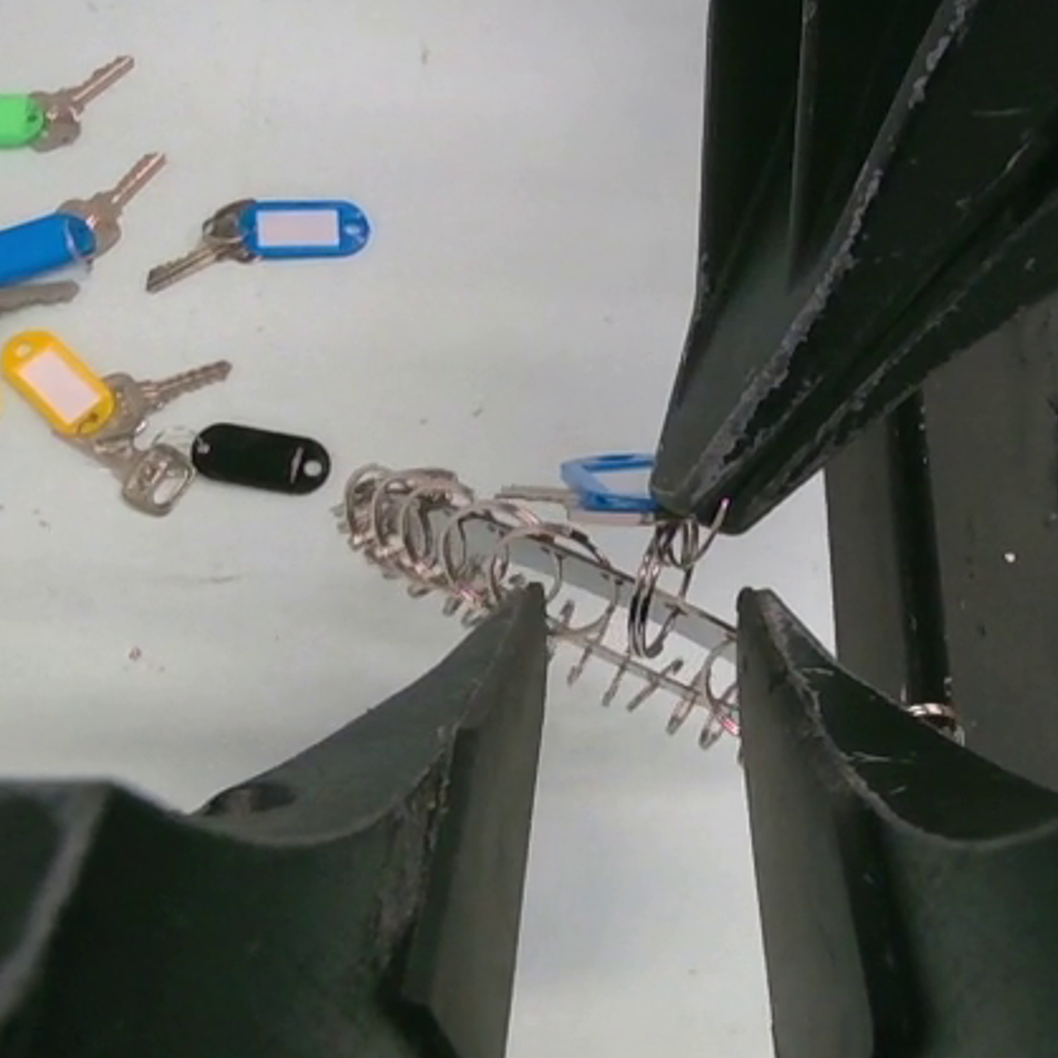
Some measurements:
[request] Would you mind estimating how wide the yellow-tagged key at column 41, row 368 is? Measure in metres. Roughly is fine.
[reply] The yellow-tagged key at column 41, row 368: about 0.02 m.
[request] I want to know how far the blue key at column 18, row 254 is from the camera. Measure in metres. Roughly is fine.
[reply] Estimated at 0.36 m.
